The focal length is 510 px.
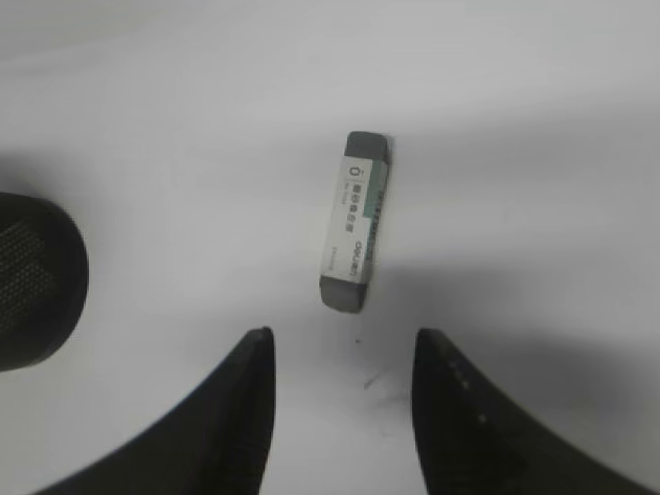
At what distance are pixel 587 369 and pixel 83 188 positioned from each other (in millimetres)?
216

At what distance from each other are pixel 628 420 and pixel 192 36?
0.218 metres

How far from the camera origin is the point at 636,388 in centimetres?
16.2

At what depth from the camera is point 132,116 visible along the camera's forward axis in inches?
9.05

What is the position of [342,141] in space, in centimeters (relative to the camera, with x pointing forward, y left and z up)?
(19.7, -0.5, 4.1)

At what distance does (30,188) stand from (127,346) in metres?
0.092

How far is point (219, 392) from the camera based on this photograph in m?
0.089

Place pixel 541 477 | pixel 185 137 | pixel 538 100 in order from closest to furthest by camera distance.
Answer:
pixel 541 477
pixel 538 100
pixel 185 137

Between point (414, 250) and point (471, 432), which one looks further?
point (414, 250)

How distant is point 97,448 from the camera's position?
224mm

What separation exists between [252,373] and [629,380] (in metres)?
0.127

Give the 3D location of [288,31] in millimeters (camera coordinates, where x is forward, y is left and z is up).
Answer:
(208, 17, 88)

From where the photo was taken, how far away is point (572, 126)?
17.2cm

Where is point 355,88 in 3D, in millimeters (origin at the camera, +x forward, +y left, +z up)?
(197, -10, 61)

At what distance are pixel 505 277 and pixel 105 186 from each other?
0.572ft

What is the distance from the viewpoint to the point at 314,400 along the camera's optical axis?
0.636ft

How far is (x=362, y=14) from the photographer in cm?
19.8

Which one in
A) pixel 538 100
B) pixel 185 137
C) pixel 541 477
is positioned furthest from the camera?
pixel 185 137

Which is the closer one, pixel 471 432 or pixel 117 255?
pixel 471 432

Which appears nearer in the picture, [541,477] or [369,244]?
[541,477]

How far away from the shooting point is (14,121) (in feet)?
0.827

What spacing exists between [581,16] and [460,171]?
6.5cm

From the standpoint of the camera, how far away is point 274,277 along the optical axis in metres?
0.203
